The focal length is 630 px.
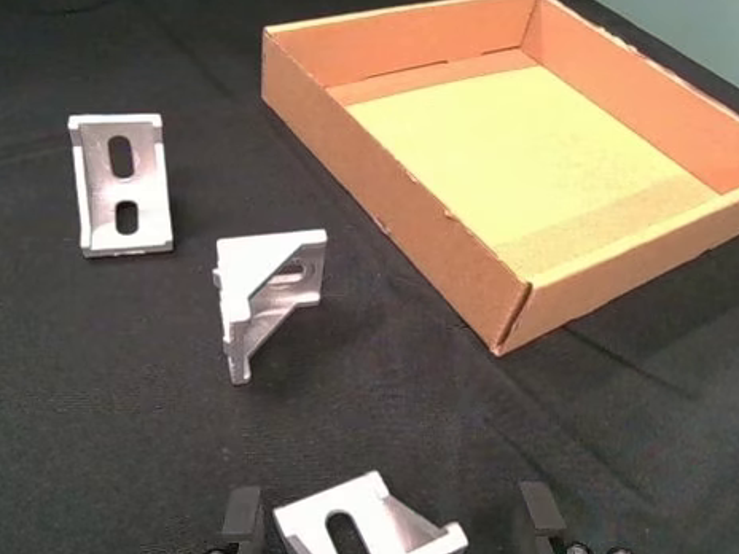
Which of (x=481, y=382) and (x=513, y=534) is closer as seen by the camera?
(x=513, y=534)

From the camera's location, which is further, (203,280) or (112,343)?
(203,280)

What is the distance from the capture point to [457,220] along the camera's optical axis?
241 millimetres

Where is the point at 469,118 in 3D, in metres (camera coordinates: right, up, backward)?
(0.057, 0.091, -0.364)

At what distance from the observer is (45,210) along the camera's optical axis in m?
0.26

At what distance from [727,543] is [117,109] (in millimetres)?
324

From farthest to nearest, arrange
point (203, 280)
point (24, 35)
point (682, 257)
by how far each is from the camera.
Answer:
1. point (24, 35)
2. point (682, 257)
3. point (203, 280)

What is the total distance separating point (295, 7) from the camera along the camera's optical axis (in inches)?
16.89

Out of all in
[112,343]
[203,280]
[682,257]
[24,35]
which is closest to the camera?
[112,343]

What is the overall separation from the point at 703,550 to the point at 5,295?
261 mm

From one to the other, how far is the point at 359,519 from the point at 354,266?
11.6 centimetres

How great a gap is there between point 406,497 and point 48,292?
0.15 m

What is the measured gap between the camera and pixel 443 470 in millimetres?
212

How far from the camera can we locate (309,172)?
1.012ft

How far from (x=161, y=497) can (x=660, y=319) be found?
0.718 feet

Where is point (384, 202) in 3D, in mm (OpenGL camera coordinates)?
(6, 33, -279)

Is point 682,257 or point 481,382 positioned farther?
point 682,257

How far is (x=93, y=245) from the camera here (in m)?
0.24

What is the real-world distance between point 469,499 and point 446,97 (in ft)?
0.81

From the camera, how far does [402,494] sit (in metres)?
0.20

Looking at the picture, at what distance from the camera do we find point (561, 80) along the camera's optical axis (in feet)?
1.37

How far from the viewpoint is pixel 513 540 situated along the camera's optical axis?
0.20 meters

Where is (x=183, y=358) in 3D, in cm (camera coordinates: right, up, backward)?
(-6.7, -3.0, -22.3)
